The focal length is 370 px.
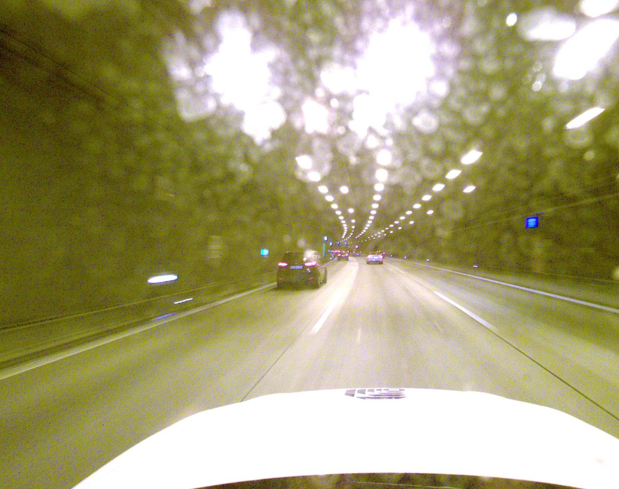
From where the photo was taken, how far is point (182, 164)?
13208 millimetres

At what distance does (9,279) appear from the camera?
745cm

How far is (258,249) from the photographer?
21606mm

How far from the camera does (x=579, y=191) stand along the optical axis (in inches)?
566

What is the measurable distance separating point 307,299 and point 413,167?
294 inches

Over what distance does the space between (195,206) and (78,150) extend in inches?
209

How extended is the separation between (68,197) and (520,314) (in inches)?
398

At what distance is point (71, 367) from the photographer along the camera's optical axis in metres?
5.76

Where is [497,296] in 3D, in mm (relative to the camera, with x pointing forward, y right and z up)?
(10993, 6030, -1642)

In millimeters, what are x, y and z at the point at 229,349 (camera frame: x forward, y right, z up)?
(6191, -1213, -1655)

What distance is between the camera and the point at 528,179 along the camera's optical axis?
16.1 metres

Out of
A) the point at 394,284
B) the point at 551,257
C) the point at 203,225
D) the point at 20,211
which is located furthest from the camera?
the point at 551,257

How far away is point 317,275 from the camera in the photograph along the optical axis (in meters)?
14.1

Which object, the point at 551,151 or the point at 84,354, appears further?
the point at 551,151

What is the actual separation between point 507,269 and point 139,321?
22.2 m

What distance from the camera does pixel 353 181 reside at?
19.1 m

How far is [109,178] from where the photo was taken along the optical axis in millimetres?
9855

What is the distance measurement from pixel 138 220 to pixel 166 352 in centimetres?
577

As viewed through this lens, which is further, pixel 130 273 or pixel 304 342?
pixel 130 273

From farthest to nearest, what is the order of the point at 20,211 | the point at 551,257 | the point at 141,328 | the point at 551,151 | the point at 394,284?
the point at 551,257, the point at 394,284, the point at 551,151, the point at 141,328, the point at 20,211

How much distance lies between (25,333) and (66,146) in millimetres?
3735

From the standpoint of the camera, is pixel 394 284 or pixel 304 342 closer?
pixel 304 342

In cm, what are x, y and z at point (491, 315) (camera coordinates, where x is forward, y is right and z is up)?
(793, 422, -161)
